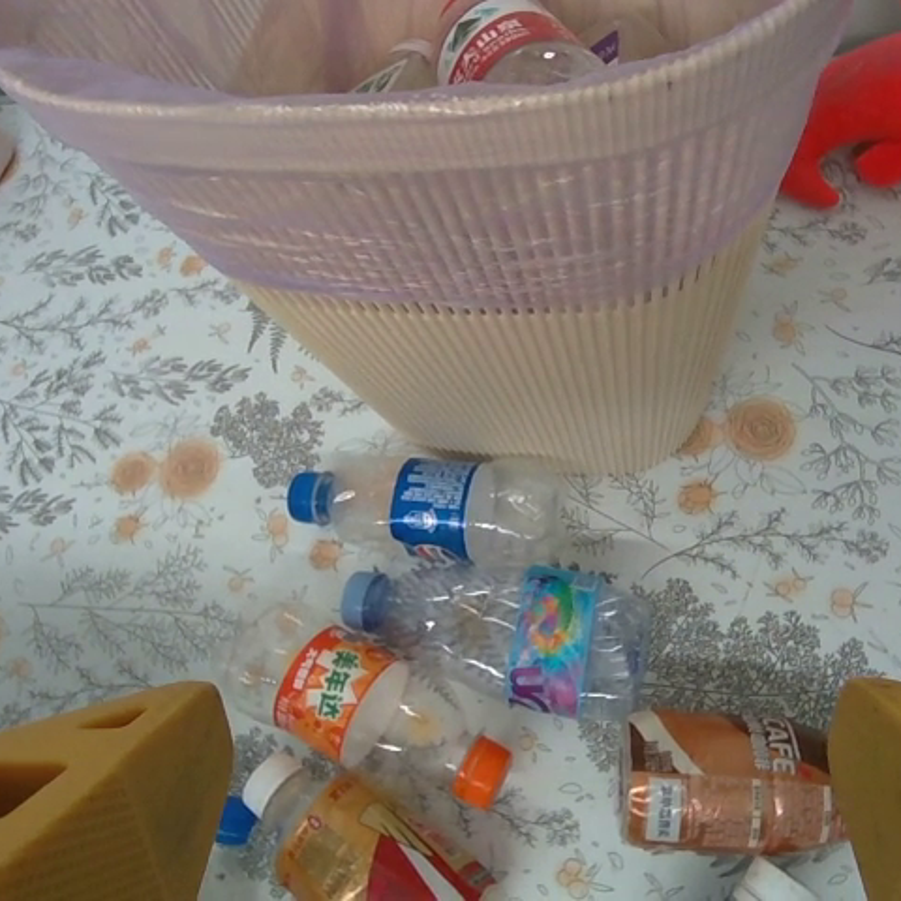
Question: Would you be wrong to say the blue cap at (308, 496) is in neither the centre nor the left of the picture?
(A) yes
(B) no
Answer: A

Question: Does the left half of the photo contain more or less of the blue cap at (308, 496) than the right half?
(A) more
(B) less
Answer: A

